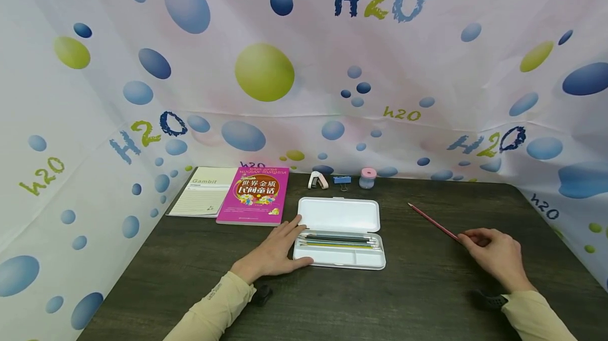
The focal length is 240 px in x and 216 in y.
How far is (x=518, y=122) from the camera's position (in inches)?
22.06

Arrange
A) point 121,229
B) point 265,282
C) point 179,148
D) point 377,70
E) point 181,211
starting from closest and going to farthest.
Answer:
point 377,70 → point 265,282 → point 121,229 → point 181,211 → point 179,148

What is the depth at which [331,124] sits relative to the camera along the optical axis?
0.60m

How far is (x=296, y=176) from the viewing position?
76.1 cm

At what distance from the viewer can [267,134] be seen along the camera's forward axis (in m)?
0.63

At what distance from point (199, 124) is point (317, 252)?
0.47 metres

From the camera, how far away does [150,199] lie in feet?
2.16

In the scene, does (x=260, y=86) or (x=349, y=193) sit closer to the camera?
(x=260, y=86)

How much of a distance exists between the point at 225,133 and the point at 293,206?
0.29 m

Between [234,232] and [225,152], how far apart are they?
0.898 feet

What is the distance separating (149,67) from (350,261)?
0.64m

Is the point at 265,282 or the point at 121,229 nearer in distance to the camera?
the point at 265,282

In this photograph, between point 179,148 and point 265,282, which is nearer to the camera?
point 265,282

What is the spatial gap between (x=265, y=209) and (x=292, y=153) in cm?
19.0

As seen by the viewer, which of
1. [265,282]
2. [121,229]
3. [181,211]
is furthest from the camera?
[181,211]

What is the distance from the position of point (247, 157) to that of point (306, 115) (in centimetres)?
26.1

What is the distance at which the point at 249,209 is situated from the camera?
0.63m

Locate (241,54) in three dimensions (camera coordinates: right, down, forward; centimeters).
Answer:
(-12.3, -25.2, 45.8)

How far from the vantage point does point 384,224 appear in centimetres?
60.0

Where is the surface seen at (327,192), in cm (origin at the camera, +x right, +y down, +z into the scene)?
(7.1, 7.4, 70.0)

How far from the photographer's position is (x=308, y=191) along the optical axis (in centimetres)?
70.6

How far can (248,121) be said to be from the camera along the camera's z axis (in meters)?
0.60

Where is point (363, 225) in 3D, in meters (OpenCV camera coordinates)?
(0.145, 0.149, 0.580)
